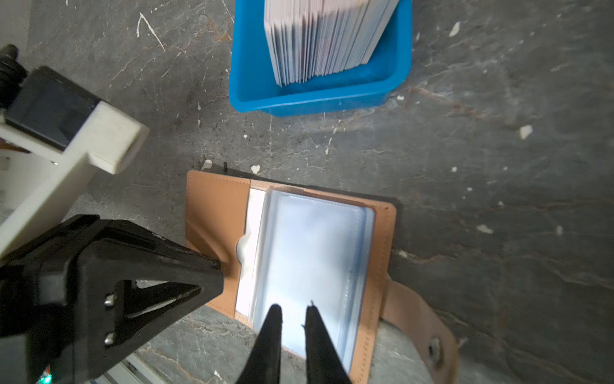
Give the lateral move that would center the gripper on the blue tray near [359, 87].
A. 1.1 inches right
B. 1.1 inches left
A.
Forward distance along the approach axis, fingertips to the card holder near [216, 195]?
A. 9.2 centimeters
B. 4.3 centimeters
A.
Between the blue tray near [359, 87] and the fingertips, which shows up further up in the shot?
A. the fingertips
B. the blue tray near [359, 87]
B.
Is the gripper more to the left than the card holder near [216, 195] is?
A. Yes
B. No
B.
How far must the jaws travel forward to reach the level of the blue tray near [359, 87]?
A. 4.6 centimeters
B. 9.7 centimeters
A.
